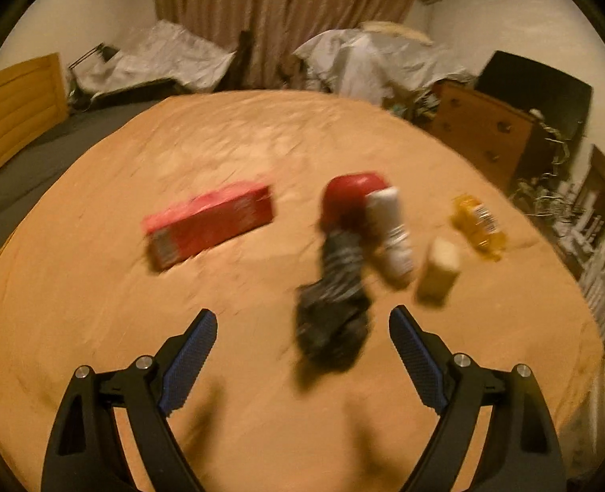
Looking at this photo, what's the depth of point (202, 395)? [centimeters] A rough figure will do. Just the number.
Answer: 13
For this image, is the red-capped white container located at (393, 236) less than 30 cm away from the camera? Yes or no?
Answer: Yes.
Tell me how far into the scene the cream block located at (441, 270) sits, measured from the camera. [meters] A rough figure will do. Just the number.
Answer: 0.19
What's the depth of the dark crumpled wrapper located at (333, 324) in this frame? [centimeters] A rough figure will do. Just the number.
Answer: 14
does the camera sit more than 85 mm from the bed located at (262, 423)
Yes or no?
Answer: Yes.
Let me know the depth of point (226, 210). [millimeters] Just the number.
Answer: 220
